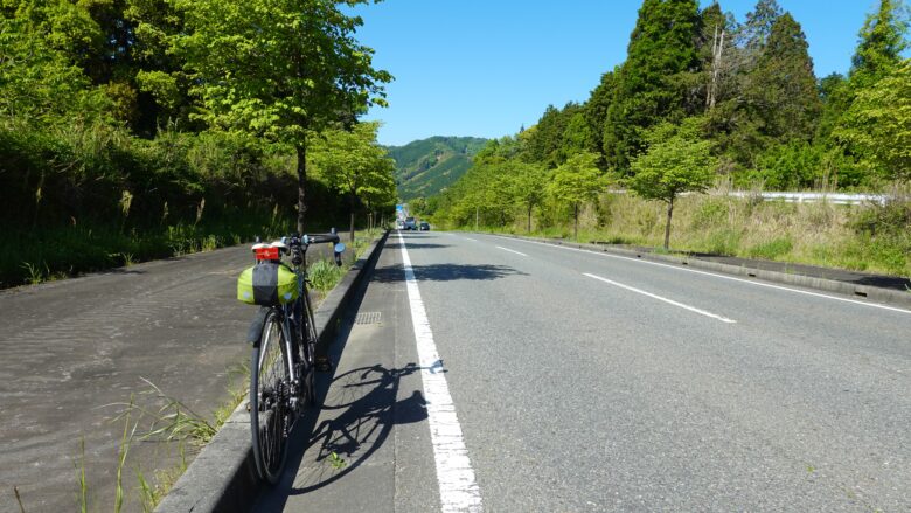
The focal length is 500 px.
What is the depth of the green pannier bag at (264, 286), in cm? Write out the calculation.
Edge pixels: (236, 283), (298, 283)
Physical span ~ 30.4 cm
Apparent span = 298 - 236 = 62 px
Depth = focal length * physical span / apparent span = 500 * 30.4 / 62 = 245.2 cm
